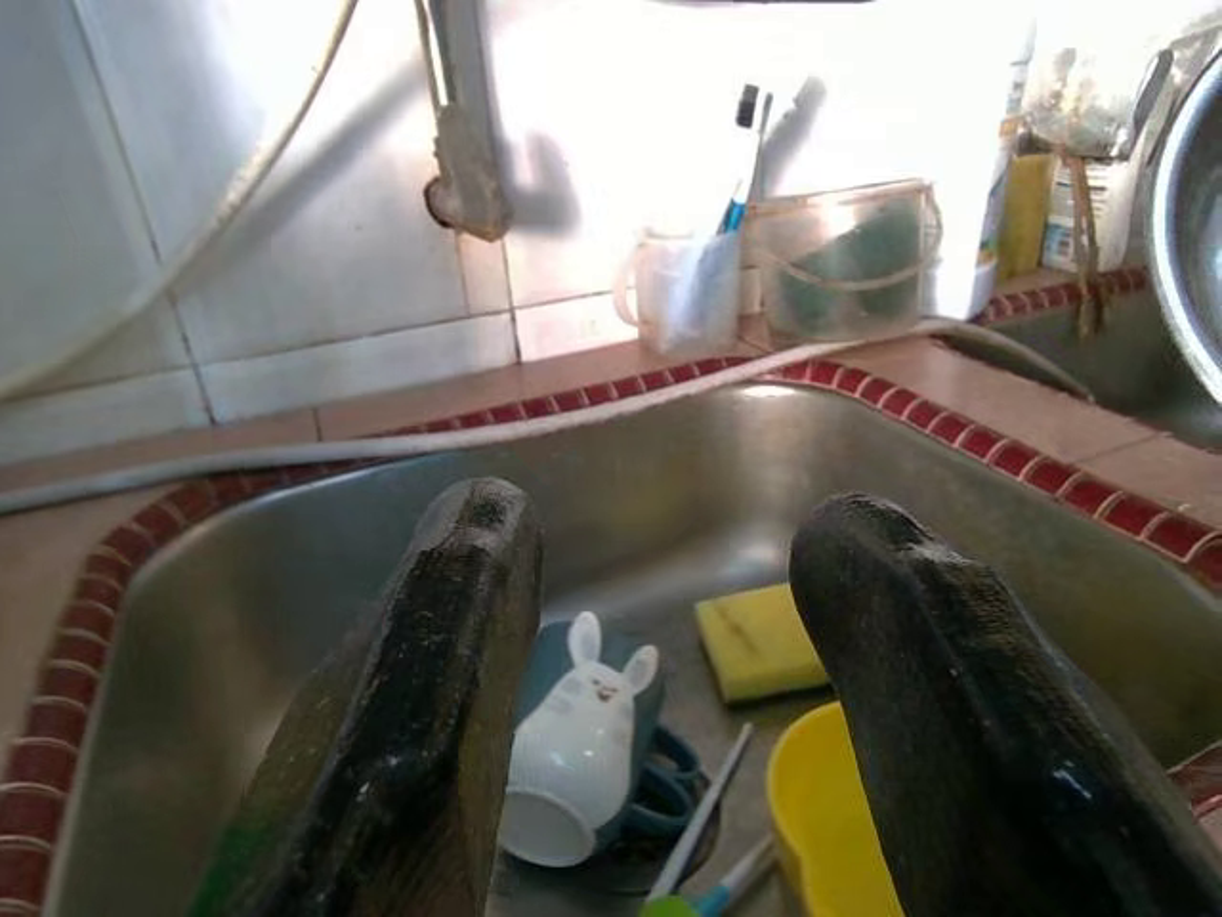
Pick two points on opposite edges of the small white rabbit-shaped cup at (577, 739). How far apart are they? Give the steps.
Physical size ≈ 10.9 cm
Endpoints: (549, 865), (601, 634)
Apparent size = √((601 − 549)² + (865 − 634)²) = 237 px
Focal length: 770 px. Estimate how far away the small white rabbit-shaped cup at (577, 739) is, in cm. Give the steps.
Distance = focal length × physical size / apparent size = 770 × 10.9 / 237 = 35.4 cm
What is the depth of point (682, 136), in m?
0.512
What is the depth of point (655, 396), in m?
0.472
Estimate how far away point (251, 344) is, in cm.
45.1
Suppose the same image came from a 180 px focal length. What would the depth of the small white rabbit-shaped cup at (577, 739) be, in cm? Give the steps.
Distance = focal length × physical size / apparent size = 180 × 10.9 / 237 = 8.3 cm
